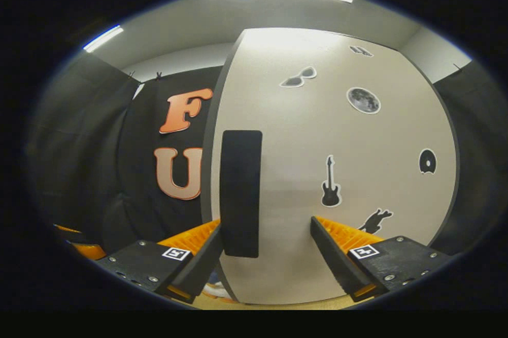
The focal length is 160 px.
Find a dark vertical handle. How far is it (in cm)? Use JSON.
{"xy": [241, 193], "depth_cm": 11.8}
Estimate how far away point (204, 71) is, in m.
0.693
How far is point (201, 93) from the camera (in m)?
0.645
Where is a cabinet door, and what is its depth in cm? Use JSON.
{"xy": [329, 173], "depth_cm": 15.7}
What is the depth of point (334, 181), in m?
0.155
